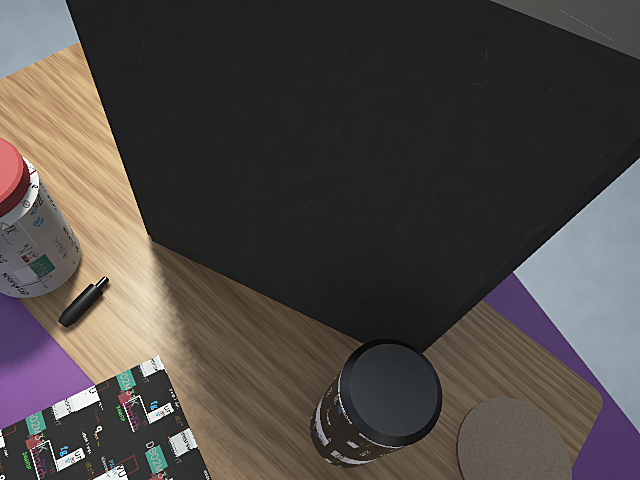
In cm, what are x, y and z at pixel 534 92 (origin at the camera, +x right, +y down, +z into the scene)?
(7.0, -4.8, 15.6)

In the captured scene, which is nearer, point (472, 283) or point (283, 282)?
point (472, 283)

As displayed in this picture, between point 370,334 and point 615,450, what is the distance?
8.41 inches

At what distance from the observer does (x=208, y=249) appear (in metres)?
0.368

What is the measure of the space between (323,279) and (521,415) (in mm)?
195

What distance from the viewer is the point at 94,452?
309 millimetres

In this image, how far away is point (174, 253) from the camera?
402 millimetres

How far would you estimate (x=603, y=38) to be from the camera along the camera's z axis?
0.137 metres

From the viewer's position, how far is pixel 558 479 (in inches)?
13.76

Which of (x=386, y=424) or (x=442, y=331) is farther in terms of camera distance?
(x=442, y=331)

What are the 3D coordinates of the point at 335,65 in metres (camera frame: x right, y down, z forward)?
(0.006, -0.067, 0.181)

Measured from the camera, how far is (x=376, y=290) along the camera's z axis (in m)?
0.306

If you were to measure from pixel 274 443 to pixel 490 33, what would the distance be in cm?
29.7

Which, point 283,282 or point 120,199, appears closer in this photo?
point 283,282

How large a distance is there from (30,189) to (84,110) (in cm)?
19.5

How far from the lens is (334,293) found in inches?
13.21

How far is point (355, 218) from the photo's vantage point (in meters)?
0.254
